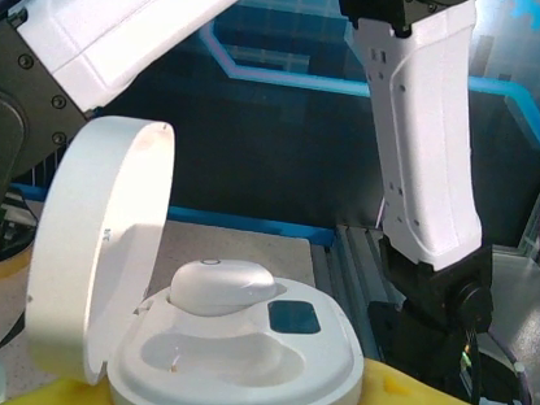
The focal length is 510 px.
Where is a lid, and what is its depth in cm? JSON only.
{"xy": [66, 295], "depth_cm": 6.9}
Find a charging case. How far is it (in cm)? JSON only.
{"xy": [236, 392], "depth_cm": 7.1}
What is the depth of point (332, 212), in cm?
76.4
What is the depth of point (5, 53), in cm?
21.8
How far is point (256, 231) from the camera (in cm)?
76.0
